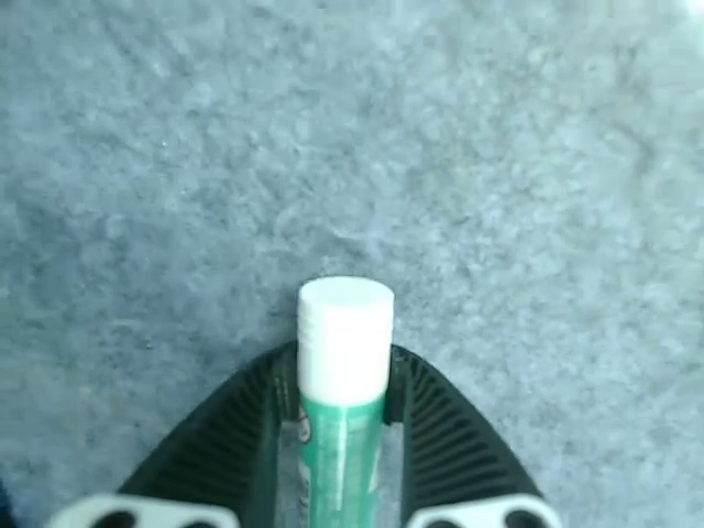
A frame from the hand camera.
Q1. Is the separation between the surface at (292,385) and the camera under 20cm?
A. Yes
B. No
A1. A. Yes

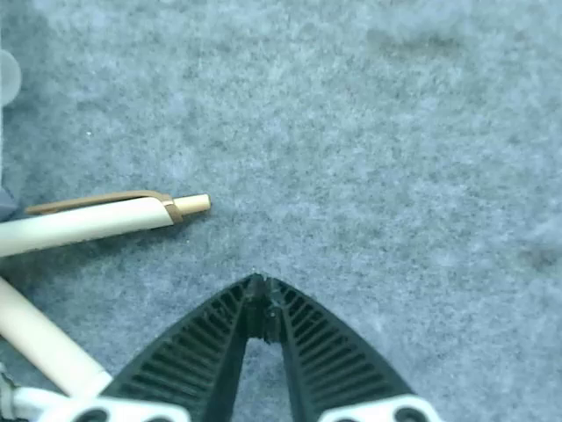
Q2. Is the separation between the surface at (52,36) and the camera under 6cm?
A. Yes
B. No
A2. B. No

